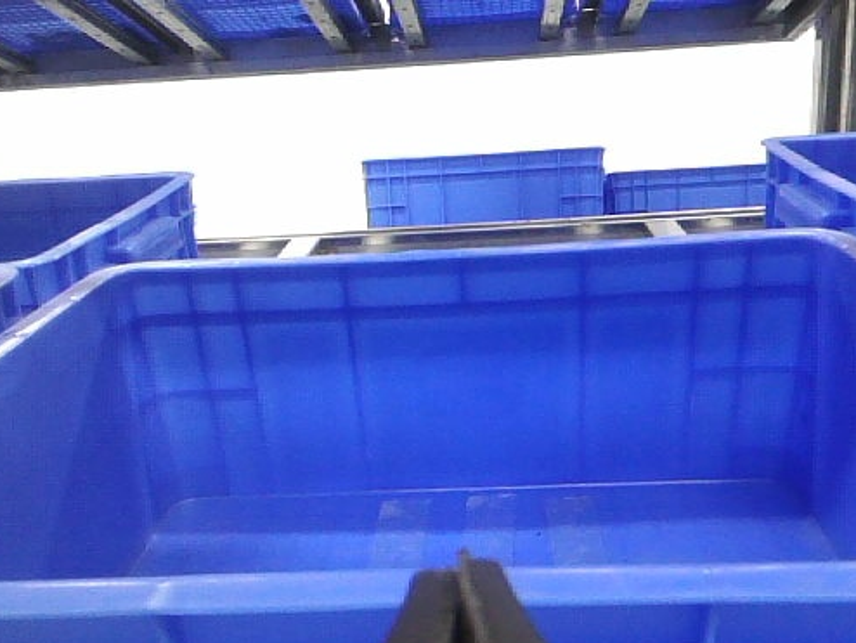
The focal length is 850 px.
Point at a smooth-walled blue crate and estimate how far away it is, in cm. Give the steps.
Pixel: (538, 182)
Edge pixels: (367, 195), (604, 181)
Size in pixels = sqrt((604 - 367)^2 + (195 - 181)^2) = 237 px
Actual size: about 39.4 cm
Distance from the camera = focal length * actual size / size in pixels = 850 * 39.4 / 237 = 141.3 cm
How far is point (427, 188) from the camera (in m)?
1.414
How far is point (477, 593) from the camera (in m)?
0.103
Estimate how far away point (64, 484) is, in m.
0.425
